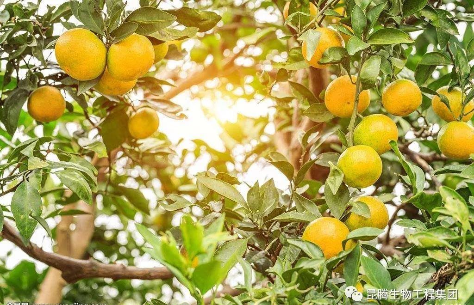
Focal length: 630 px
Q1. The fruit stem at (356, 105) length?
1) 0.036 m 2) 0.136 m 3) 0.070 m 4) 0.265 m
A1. 2) 0.136 m

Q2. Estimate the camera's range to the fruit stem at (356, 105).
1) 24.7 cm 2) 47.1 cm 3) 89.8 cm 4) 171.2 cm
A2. 3) 89.8 cm

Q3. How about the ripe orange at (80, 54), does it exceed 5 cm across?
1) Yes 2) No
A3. 1) Yes

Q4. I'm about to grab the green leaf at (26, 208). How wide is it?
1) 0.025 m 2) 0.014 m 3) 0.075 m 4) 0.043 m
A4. 4) 0.043 m

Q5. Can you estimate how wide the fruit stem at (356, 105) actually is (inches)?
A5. 0.2 in

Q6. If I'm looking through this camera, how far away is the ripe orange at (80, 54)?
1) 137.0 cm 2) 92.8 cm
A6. 2) 92.8 cm

